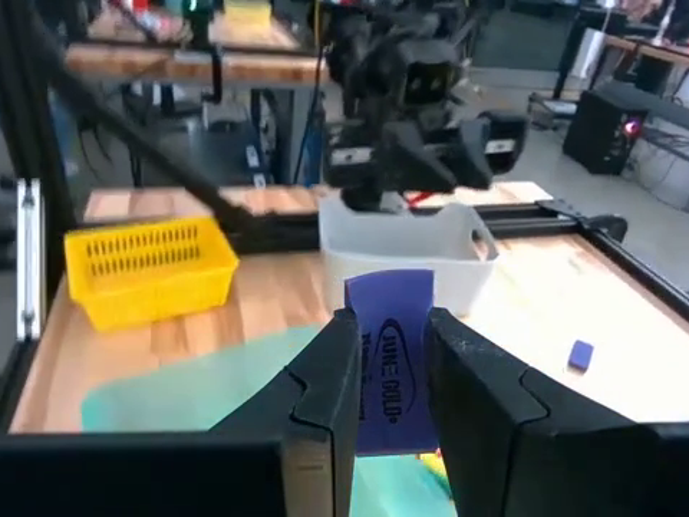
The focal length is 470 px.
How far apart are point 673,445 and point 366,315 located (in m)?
0.073

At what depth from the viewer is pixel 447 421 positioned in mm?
87

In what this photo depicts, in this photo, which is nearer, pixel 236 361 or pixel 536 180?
pixel 236 361

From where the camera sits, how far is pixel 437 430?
9.5 centimetres

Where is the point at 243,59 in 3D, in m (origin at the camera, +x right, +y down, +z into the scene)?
(-0.308, -0.607, 1.425)

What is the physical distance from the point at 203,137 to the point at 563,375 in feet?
7.951

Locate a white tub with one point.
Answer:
(404, 259)

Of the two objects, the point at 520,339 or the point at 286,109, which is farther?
the point at 286,109

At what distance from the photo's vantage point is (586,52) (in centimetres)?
406.3

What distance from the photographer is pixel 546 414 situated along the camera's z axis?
0.060 meters

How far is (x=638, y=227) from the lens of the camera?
264.0 cm

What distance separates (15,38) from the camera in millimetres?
394

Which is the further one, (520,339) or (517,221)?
(517,221)

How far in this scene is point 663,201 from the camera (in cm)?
300.3

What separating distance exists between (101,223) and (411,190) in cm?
38.6

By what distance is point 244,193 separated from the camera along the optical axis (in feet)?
2.366

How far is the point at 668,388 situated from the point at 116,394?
534 millimetres

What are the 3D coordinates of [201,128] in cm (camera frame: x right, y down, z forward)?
(-80.1, -73.1, 263.7)
